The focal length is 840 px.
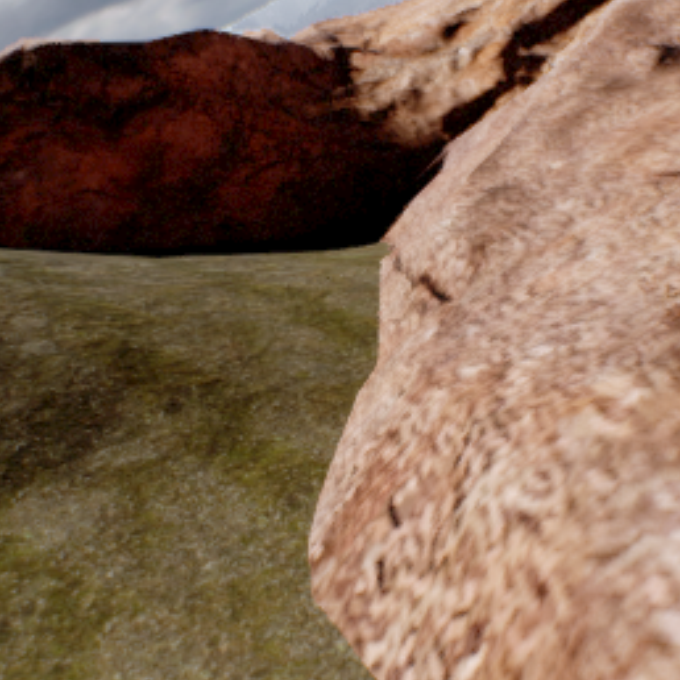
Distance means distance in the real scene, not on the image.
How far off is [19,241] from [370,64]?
830 inches

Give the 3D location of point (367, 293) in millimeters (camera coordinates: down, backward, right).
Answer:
(-882, -15456, 524)

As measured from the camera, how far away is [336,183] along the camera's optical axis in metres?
28.5

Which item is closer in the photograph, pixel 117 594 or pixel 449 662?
pixel 449 662

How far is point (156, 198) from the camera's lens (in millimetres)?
26062

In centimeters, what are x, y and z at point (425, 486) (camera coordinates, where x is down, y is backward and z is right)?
(131, -770, 79)

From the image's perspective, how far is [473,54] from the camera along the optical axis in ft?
113

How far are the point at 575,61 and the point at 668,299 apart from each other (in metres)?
13.4

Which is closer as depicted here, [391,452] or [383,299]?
[391,452]

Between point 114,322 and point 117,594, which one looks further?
point 114,322

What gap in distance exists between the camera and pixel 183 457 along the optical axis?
10.9 metres

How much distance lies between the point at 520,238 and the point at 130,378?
6.04 metres

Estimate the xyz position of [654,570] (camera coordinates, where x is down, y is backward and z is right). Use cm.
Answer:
(139, -516, 193)

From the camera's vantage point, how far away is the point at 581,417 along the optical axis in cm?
663

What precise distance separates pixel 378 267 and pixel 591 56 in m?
7.33

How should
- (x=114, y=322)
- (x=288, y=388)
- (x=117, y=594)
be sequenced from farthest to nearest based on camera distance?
(x=114, y=322)
(x=288, y=388)
(x=117, y=594)

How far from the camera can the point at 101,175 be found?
24.9m

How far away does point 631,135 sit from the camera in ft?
44.7

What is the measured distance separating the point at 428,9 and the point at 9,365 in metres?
40.6

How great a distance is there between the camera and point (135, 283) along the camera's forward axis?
1696cm

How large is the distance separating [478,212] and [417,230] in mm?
2781

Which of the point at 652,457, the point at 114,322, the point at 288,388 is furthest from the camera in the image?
the point at 114,322

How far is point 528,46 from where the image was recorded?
33986 millimetres
